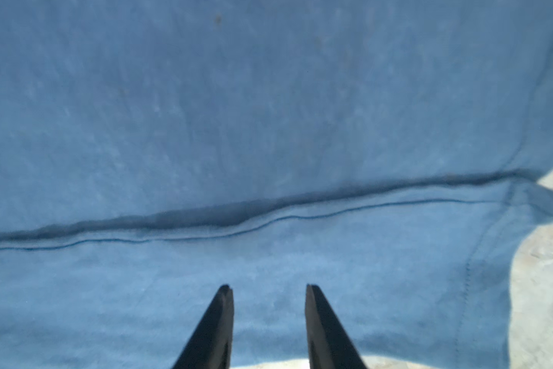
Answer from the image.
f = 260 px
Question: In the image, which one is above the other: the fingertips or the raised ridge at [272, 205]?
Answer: the raised ridge at [272, 205]

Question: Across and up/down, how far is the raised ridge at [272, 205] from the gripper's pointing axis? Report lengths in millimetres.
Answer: 2 mm left, 21 mm up

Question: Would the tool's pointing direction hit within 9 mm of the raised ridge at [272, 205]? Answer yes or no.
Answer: no

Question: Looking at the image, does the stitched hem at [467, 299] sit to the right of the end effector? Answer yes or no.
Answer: yes

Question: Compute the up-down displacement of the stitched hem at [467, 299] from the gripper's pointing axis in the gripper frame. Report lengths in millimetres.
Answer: 38 mm down

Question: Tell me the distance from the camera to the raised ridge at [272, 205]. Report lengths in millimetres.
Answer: about 107 mm

